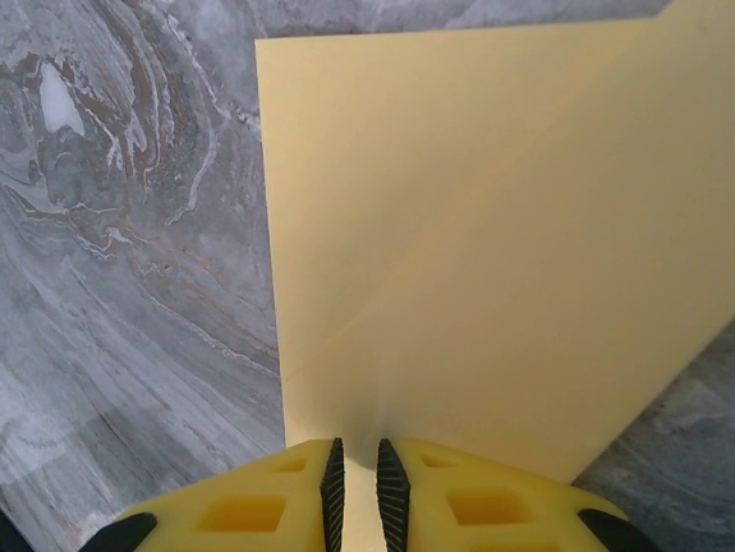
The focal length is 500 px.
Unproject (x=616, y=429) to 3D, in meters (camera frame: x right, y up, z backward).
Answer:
(0.033, -0.020, -0.065)

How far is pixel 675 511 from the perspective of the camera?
0.211 ft

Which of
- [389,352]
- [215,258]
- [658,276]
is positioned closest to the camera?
[658,276]

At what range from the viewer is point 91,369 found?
0.17 meters

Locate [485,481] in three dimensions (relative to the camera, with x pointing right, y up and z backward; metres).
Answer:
(0.017, -0.029, -0.072)

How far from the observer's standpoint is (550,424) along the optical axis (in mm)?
71

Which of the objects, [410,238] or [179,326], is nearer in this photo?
[410,238]

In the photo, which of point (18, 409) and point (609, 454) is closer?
point (609, 454)

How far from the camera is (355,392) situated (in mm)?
94

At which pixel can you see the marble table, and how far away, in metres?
(106, 219), 0.132 metres

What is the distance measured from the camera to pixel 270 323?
0.337 ft

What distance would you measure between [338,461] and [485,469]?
1.02 inches

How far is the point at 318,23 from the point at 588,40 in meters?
0.04

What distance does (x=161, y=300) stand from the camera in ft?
0.42

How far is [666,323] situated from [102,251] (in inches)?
5.39

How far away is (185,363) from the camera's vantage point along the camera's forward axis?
130mm

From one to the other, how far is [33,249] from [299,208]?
133 mm

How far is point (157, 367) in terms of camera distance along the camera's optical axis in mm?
141
